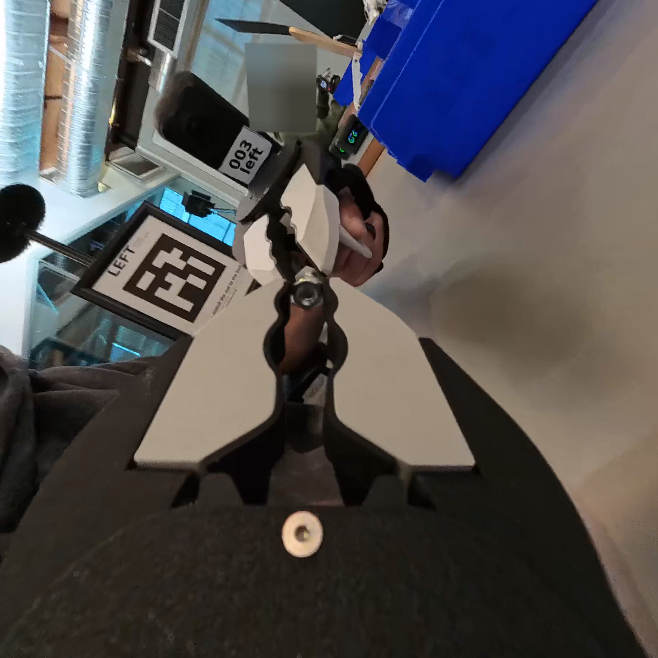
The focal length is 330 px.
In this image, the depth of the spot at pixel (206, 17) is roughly 374.6 centimetres.
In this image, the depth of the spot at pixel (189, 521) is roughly 5.1 centimetres.
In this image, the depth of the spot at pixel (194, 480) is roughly 6.2 centimetres.
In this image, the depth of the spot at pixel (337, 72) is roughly 388.0 centimetres.
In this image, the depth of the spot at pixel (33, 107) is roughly 225.3 centimetres.
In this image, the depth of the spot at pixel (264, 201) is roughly 22.7 centimetres.
